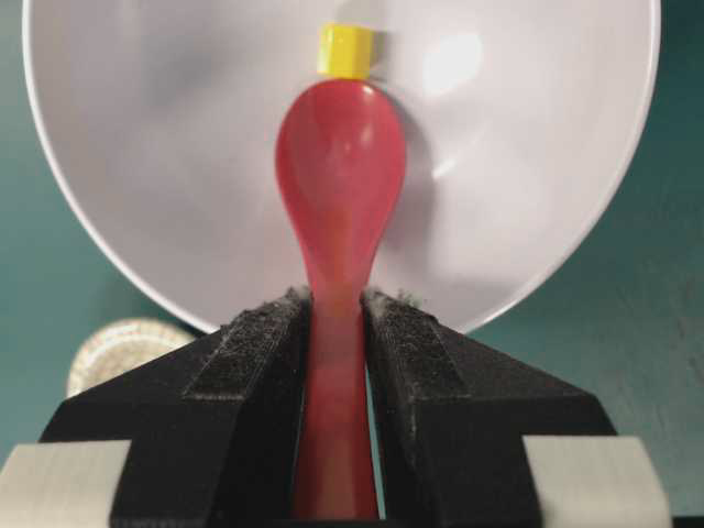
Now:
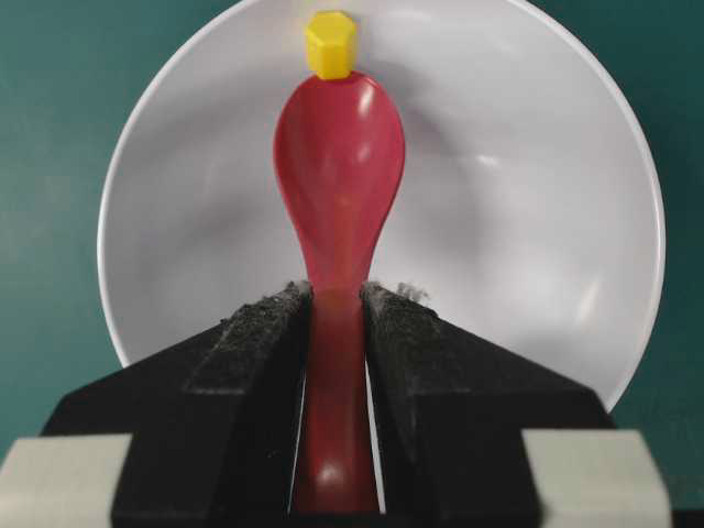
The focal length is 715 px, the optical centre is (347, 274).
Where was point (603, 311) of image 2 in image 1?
[603, 84]
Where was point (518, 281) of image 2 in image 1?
[516, 45]
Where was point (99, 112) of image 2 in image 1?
out of view
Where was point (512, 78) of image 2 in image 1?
out of view
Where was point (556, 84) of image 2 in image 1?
out of view
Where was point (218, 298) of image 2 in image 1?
[178, 100]
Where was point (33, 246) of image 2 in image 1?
out of view
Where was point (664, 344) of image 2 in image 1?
[698, 104]
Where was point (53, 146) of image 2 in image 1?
out of view
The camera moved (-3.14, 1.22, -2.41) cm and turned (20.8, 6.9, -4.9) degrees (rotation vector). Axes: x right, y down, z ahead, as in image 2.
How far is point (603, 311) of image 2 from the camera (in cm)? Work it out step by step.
Match in image 1: (603, 84)
Lens distortion: small
Corrected for the turn = (603, 84) rotated by (-20.8, -6.9, 4.9) degrees = (508, 368)
Disparity in x = 508 - 603 = -95 px
Pixels from centre = 508 - 347 = 161 px
Depth = (focal length · move right - pixels from centre · move ahead) / disparity = (715 · (-3.14) - 161 · (-2.41)) / (-95) = (-2245.1 - (-388.01)) / (-95) = -1857.09 / (-95) = 19.5 cm
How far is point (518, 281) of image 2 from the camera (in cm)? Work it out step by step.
Match in image 1: (516, 45)
Lens distortion: small
Corrected for the turn = (516, 45) rotated by (-20.8, -6.9, 4.9) degrees = (428, 324)
Disparity in x = 428 - 518 = -90 px
Pixels from centre = 428 - 347 = 81 px
Depth = (focal length · move right - pixels from centre · move ahead) / disparity = (715 · (-3.14) - 81 · (-2.41)) / (-90) = (-2245.1 - (-195.21)) / (-90) = -2049.89 / (-90) = 22.8 cm
